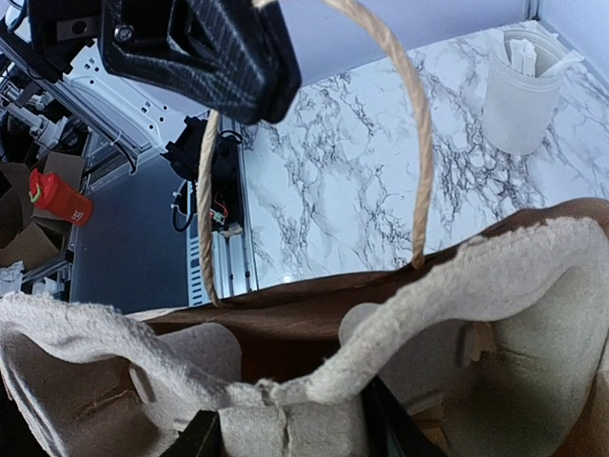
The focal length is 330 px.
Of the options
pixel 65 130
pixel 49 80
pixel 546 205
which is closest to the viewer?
pixel 49 80

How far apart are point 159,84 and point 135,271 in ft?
1.903

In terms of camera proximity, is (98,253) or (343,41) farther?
(98,253)

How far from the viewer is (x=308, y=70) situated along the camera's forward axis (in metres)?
0.626

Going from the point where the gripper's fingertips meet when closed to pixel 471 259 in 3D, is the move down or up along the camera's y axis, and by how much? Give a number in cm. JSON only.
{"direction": "up", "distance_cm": 4.6}

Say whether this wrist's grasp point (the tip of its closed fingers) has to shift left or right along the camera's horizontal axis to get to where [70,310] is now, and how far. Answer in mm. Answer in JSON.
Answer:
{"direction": "left", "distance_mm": 48}

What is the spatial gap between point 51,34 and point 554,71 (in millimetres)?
442

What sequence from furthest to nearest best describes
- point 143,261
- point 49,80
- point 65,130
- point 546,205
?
1. point 65,130
2. point 143,261
3. point 546,205
4. point 49,80

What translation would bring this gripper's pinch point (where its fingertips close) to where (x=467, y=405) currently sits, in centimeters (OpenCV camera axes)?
(6.7, 2.0, 1.2)

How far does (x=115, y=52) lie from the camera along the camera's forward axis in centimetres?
8.8

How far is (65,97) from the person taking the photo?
0.546 m

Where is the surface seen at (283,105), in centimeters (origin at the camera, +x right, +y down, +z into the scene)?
(-0.3, -2.6, 6.9)

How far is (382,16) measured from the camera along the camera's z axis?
1.773ft

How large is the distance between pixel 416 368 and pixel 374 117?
50.0 cm

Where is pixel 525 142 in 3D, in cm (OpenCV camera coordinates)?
(32.5, -11.8, 37.8)

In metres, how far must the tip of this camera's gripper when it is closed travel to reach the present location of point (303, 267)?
0.367

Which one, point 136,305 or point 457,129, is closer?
point 457,129

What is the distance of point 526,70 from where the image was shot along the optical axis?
27.7 cm

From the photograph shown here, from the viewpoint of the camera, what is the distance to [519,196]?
384mm

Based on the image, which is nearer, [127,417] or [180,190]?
[127,417]

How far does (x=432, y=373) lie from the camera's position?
9.7 centimetres

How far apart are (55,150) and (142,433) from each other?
1299 millimetres

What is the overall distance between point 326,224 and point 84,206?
621 mm

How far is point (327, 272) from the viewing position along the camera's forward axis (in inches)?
17.48

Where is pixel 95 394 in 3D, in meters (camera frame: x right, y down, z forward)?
(-0.074, 0.062, 0.094)

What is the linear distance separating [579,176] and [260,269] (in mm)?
508

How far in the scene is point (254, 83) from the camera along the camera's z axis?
63mm
